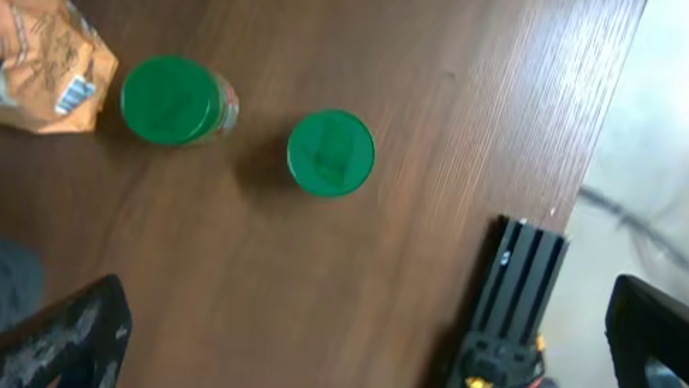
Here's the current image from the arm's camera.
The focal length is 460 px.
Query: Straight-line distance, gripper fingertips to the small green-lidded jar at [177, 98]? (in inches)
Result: 11.3 inches.
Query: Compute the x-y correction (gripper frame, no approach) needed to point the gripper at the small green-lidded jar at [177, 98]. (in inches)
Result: Left: 5.7 inches / down: 1.8 inches.
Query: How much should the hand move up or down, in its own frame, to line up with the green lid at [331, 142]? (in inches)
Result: Down: 3.0 inches.
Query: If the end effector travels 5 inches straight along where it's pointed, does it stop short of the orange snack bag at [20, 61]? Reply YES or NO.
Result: YES.
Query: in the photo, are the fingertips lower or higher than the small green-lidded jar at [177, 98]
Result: Lower.
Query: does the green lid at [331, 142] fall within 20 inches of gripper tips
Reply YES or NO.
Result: YES.
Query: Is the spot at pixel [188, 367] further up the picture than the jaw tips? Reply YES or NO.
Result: NO.
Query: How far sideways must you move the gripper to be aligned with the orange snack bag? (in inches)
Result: Left: 9.5 inches.
